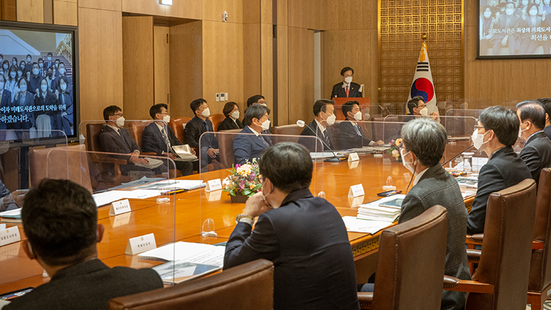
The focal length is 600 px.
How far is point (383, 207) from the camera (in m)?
3.375
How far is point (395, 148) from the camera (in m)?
4.707
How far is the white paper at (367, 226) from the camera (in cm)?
313.7
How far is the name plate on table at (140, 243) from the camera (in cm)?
247.3
